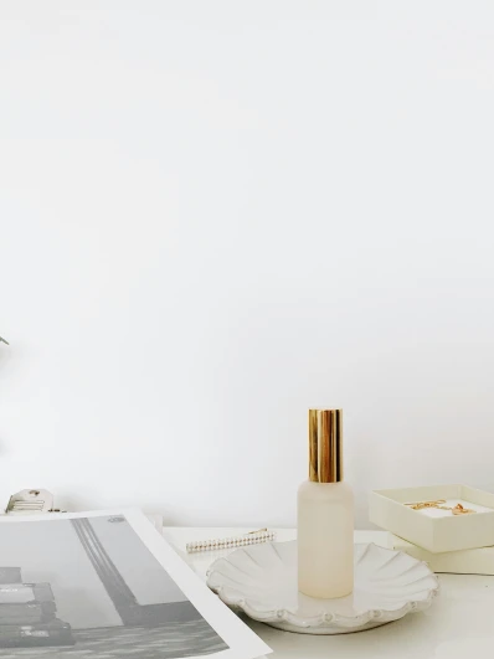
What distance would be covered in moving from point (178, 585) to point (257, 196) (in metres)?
0.53

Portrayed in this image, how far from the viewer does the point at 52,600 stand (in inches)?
20.6

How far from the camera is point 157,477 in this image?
95cm

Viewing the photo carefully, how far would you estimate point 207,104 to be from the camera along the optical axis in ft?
3.12

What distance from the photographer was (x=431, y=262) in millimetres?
931

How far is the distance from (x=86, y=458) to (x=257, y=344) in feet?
0.89

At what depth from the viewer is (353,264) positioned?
94 centimetres

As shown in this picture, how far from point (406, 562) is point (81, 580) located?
0.29m

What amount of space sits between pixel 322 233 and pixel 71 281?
0.33 m

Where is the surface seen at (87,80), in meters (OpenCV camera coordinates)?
(-0.21, -0.32, 0.97)

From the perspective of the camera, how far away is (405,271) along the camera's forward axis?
0.93 metres

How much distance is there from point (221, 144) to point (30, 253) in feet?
0.94

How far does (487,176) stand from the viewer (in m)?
0.92

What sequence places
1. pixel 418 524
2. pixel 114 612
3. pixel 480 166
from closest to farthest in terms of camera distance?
pixel 114 612 → pixel 418 524 → pixel 480 166

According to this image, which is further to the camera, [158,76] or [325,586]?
[158,76]

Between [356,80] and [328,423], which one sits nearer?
[328,423]

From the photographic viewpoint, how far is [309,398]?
936 mm

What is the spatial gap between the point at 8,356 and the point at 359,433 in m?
0.47

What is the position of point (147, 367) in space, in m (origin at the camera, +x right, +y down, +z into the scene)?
(-0.13, 0.05, 0.95)

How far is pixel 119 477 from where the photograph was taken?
956mm

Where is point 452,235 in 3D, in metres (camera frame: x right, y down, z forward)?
(0.26, -0.12, 0.93)

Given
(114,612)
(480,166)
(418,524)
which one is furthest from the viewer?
(480,166)

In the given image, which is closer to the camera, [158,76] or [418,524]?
[418,524]
